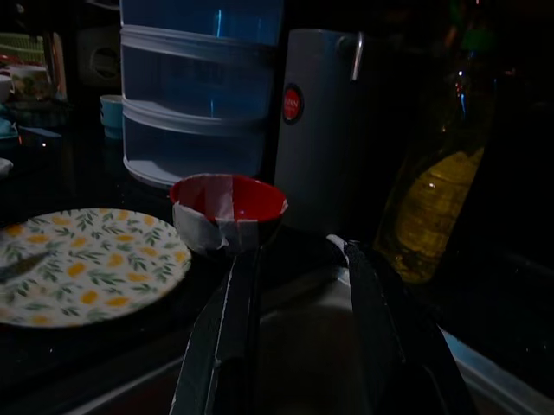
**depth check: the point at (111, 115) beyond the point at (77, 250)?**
Yes.

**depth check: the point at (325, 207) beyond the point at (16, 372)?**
Yes.

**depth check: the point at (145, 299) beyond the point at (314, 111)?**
No.

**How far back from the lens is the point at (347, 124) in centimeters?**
38.4

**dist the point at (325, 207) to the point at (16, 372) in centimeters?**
32.3

